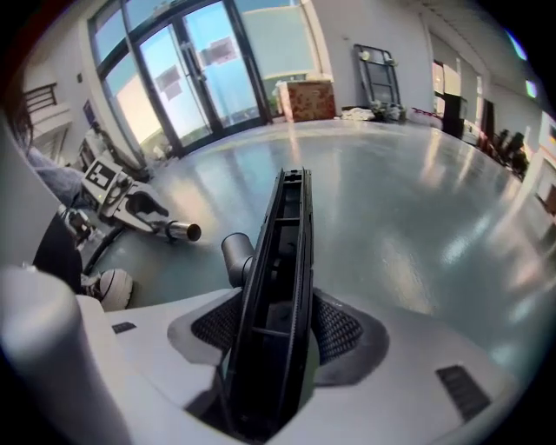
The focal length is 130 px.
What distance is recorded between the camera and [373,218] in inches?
6.69

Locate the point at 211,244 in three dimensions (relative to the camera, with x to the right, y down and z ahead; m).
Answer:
(-0.111, 0.034, 0.207)

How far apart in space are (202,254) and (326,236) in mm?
192

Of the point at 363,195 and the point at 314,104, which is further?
the point at 314,104

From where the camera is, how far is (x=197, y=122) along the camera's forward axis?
1.530 m

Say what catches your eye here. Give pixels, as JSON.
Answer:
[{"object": "black nozzle", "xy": [283, 261]}, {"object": "cardboard box", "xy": [306, 98]}]

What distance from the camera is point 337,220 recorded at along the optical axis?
0.184 meters

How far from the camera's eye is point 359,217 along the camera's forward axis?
17.8 centimetres

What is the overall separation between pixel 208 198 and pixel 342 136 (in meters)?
0.644

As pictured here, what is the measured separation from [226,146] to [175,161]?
1515 millimetres

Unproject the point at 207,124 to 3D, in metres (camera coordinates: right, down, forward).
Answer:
(-1.074, -1.534, 1.585)

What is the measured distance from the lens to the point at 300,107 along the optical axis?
125.0 cm

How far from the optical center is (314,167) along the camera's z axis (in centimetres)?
32.4

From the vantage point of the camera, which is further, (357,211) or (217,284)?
(357,211)

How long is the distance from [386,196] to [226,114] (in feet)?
7.596

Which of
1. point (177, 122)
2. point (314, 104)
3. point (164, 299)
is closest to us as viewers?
point (164, 299)

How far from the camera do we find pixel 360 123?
0.813m

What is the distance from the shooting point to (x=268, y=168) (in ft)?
1.260
